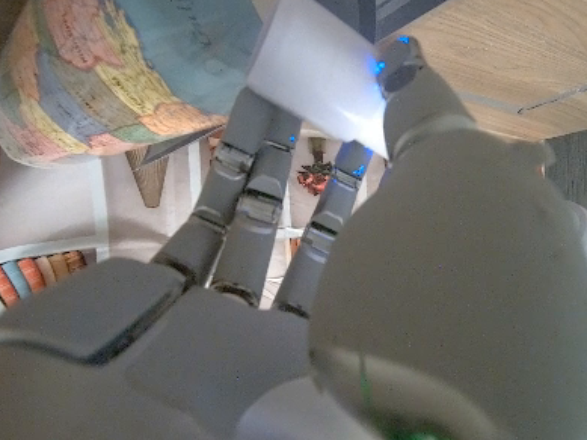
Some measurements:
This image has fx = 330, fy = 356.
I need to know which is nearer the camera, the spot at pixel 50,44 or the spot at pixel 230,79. the spot at pixel 230,79
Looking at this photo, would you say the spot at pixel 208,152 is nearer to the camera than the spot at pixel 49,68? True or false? false
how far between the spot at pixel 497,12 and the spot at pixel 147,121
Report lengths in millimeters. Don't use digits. three hundred twenty-nine millimetres
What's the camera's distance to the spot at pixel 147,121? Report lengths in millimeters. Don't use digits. two hundred thirty-nine millimetres
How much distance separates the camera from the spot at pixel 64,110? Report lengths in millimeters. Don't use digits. two hundred sixty-nine millimetres
